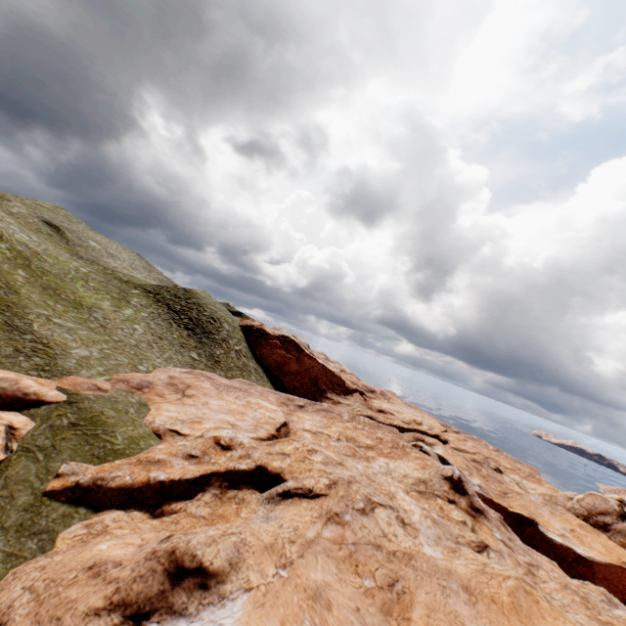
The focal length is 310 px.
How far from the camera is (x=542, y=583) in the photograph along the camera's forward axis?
24.1 metres

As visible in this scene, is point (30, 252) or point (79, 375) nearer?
point (79, 375)

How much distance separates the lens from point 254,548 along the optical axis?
1376 centimetres

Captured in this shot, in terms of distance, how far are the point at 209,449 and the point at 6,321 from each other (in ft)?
65.1

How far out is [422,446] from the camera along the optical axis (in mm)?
40094

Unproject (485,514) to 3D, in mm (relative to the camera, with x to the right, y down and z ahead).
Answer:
(16521, 19329, 29953)

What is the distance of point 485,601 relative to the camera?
1692 centimetres

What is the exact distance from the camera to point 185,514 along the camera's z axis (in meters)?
17.5

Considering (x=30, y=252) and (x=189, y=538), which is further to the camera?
(x=30, y=252)

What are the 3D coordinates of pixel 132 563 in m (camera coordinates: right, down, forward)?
(-7.10, 9.87, 12.31)

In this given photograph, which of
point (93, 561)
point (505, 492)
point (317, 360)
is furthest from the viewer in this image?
point (317, 360)

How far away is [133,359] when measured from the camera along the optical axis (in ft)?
105

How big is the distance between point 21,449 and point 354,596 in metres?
19.3

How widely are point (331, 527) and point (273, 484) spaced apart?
4919 mm

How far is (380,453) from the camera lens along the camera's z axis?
36.5 metres

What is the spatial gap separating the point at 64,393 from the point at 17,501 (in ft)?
26.3

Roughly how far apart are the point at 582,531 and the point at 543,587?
2303 cm

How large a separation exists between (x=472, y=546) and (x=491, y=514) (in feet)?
32.6

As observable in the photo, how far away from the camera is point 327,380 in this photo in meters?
58.7

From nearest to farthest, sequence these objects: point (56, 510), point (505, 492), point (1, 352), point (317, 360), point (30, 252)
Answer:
point (56, 510)
point (1, 352)
point (30, 252)
point (505, 492)
point (317, 360)

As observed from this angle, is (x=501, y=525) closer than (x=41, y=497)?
No

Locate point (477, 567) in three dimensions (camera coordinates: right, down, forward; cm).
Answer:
(1024, 1582, 1944)

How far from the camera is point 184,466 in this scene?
2022 centimetres
